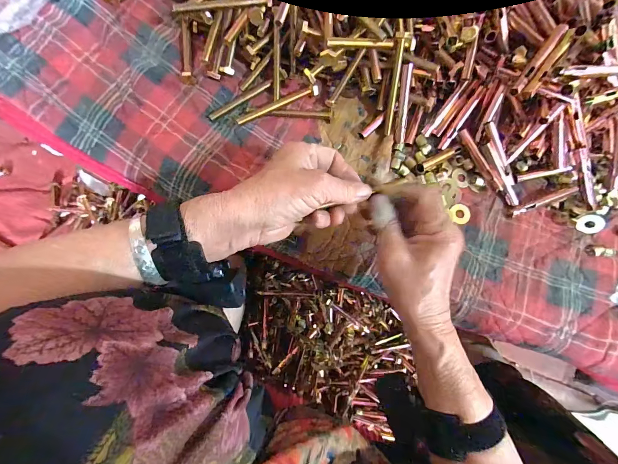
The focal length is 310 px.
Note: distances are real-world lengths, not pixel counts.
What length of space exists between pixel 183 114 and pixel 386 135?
0.787 feet

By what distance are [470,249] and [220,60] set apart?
14.52 inches

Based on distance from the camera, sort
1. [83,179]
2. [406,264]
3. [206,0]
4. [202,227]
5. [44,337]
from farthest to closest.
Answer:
[83,179]
[206,0]
[406,264]
[202,227]
[44,337]

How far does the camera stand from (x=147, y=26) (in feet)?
1.21

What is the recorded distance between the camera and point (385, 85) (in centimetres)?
36.1

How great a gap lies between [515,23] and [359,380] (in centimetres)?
60.9

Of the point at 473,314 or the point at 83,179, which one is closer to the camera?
the point at 473,314

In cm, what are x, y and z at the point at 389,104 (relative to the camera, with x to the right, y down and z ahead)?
(9.5, -14.9, 36.2)

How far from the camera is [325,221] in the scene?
268 mm

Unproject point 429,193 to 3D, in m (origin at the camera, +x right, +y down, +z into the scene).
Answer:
(0.098, -0.032, 0.252)

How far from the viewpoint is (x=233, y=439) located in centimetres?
17.9

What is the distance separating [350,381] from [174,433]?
55.4cm

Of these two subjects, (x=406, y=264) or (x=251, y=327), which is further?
(x=251, y=327)

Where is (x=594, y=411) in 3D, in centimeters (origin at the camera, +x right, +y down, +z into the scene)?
(77.8, 48.7, 84.1)

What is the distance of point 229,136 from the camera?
1.188 ft

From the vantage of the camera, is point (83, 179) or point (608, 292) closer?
point (608, 292)

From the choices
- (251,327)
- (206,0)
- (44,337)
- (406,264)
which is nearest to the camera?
(44,337)

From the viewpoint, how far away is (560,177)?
0.38m

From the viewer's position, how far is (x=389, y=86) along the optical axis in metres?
0.36

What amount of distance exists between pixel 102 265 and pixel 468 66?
0.41 meters

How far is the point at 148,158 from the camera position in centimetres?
34.7

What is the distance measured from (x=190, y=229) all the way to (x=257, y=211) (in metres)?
0.05

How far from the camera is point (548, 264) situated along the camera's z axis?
369mm
